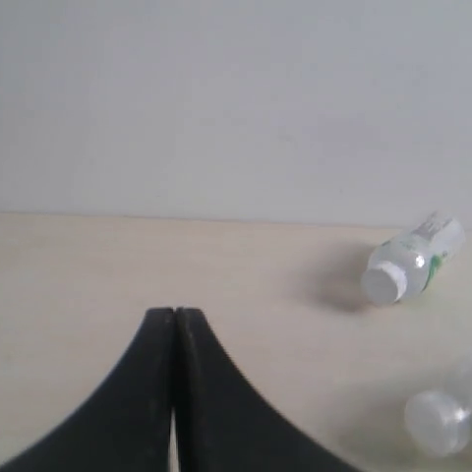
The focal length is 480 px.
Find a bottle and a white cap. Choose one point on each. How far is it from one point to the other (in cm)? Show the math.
Bottle: pixel (404, 265), depth ≈ 50.4 cm
White cap: pixel (384, 280), depth ≈ 49.5 cm
Gap across the image ≈ 2.8 cm
Depth gap = 50.4 − 49.5 = 0.9 cm
Total distance = √(gap across the image² + depth gap²) = √(2.8² + 0.9²) = 2.9 cm
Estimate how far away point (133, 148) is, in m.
0.668
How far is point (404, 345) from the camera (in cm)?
46.9
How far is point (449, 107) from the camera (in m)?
0.632
